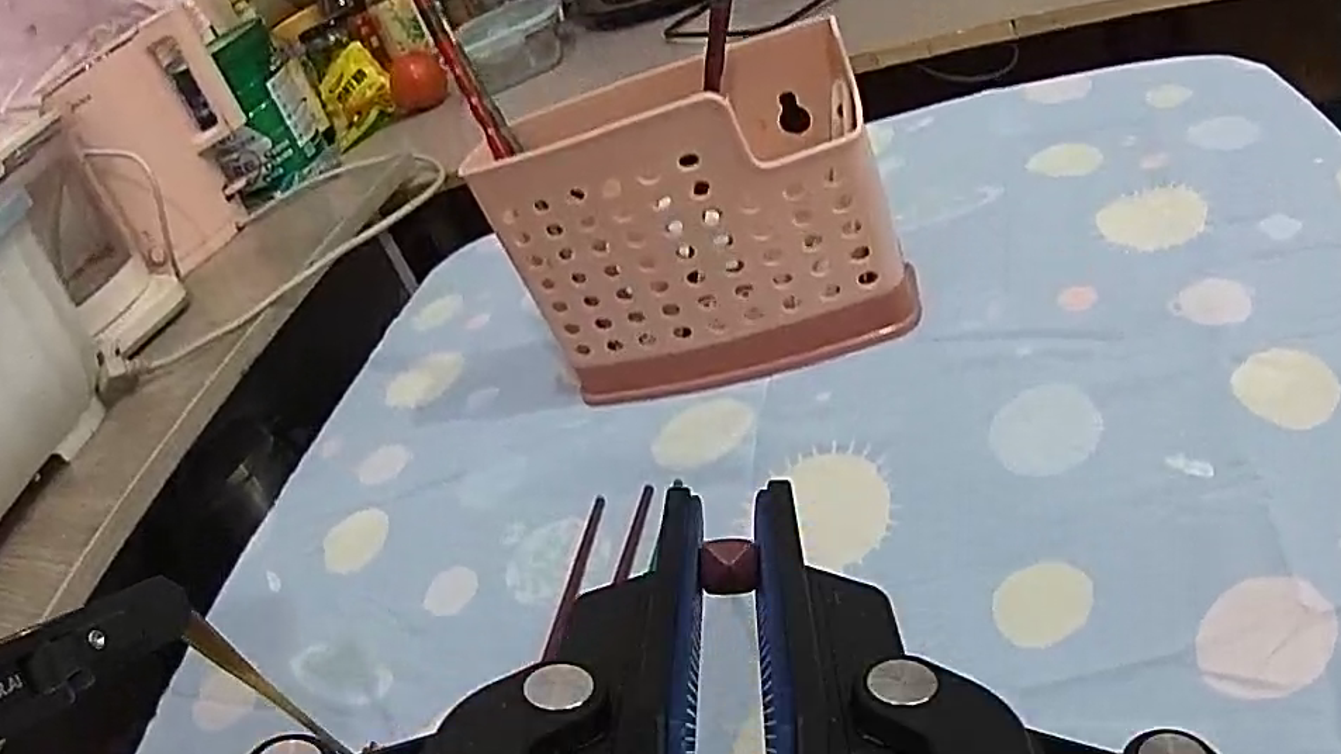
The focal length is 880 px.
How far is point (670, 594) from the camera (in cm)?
9.4
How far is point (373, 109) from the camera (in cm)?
101.4
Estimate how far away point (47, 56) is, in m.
0.739
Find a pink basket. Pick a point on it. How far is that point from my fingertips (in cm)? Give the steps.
Where the fingertips would meet: pixel (740, 541), depth ~ 12.9 cm
Pink basket: pixel (691, 241), depth ~ 39.7 cm
Forward = object depth - fingertip depth = 39.7 - 12.9 = 26.8 cm
Right of the fingertips ~ -2.0 cm
Down from the fingertips ~ -6.4 cm
Distance = sqrt(forward**2 + right**2 + down**2) = sqrt(26.8**2 + (-2.0)**2 + (-6.4)**2) = 27.6 cm
